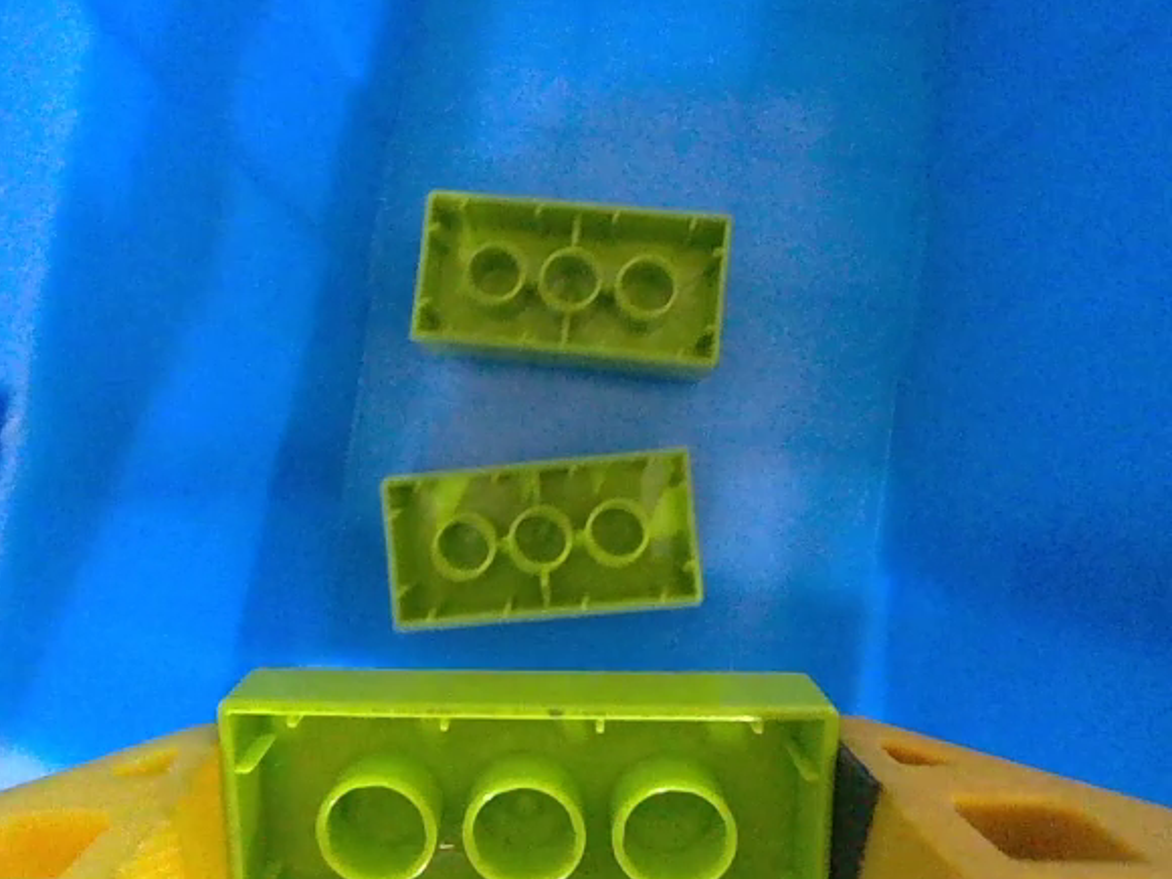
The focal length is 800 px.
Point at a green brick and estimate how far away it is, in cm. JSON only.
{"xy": [568, 536], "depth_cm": 16.5}
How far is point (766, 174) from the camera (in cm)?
18.7
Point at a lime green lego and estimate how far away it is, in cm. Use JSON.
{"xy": [419, 809], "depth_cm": 8.5}
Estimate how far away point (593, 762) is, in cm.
8.5
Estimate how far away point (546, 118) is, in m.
0.19
